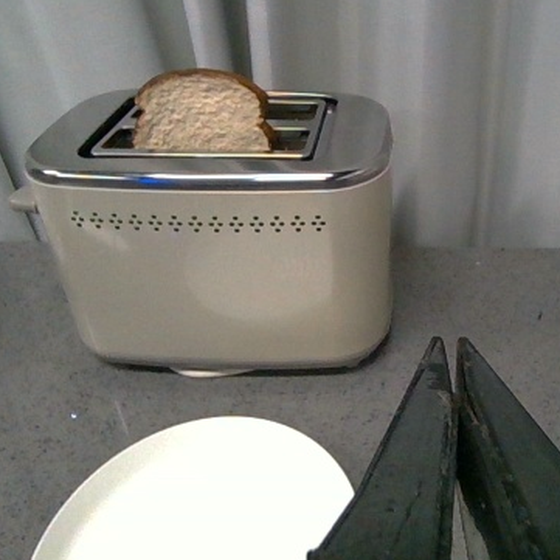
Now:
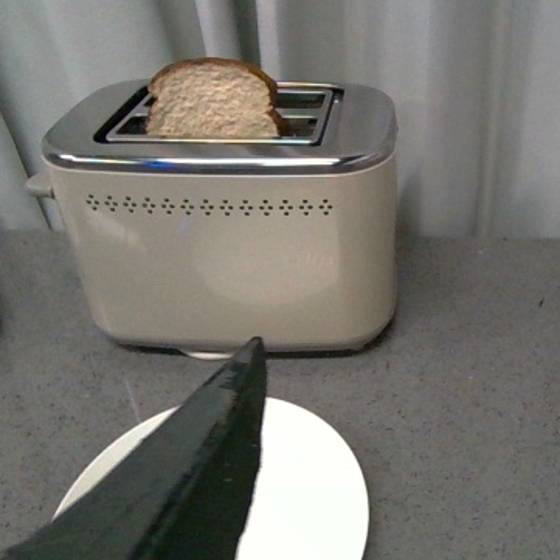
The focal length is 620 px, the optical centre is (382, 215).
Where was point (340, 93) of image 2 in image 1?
[333, 104]
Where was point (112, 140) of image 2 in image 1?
[98, 154]
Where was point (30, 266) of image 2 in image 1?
[17, 279]
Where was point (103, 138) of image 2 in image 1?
[88, 153]
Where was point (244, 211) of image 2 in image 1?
[234, 228]
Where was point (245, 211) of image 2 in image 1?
[235, 228]
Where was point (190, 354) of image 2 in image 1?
[180, 372]
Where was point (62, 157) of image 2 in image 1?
[46, 172]
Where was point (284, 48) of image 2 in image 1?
[276, 55]
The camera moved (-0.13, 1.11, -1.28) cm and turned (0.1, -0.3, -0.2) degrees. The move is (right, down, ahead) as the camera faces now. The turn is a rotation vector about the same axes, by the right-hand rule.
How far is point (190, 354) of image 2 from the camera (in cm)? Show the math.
In image 1: (180, 372)
Lens distortion: small
Corrected for the turn = (180, 372) rotated by (-0.1, 0.3, 0.2) degrees = (183, 372)
Disparity in y = 372 - 354 = 18 px
Pixels from centre = 372 - 215 = 157 px
Depth = (focal length × move down - pixels from centre × move ahead) / disparity = (620 × 1.11 - 157 × (-1.28)) / 18 = (688.2 - (-200.96)) / 18 = 889.16 / 18 = 49.4 cm
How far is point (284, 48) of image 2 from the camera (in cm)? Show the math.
In image 1: (276, 55)
Lens distortion: small
Corrected for the turn = (276, 55) rotated by (-0.1, 0.3, 0.2) degrees = (280, 56)
Disparity in y = 56 - 48 = 8 px, too small to triangulate
Depth ≈ 58.5 cm
